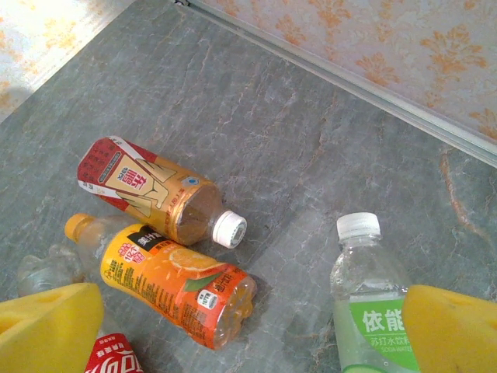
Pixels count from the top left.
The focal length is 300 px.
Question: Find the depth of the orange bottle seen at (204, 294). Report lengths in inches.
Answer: 8.7 in.

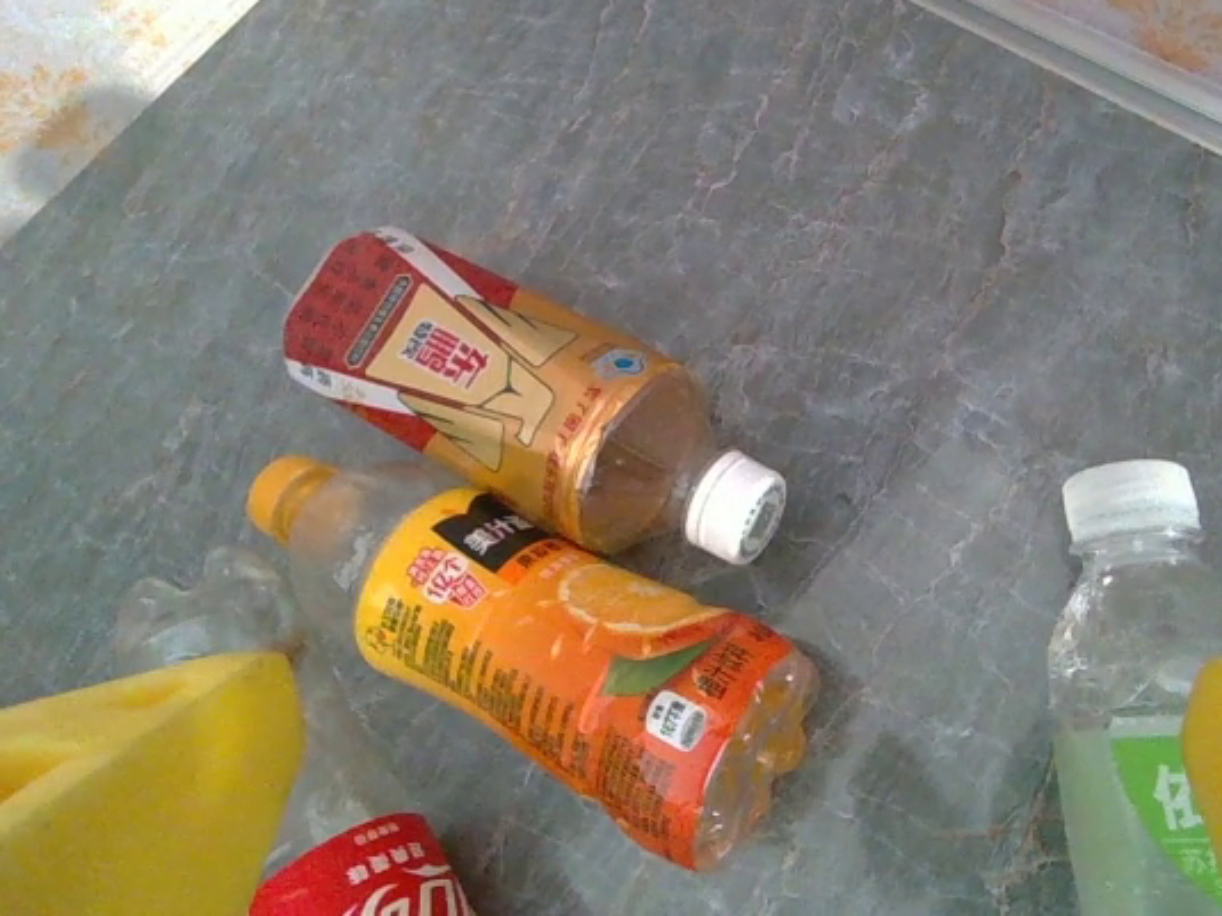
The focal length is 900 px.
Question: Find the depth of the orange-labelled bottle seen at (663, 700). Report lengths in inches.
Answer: 8.6 in.

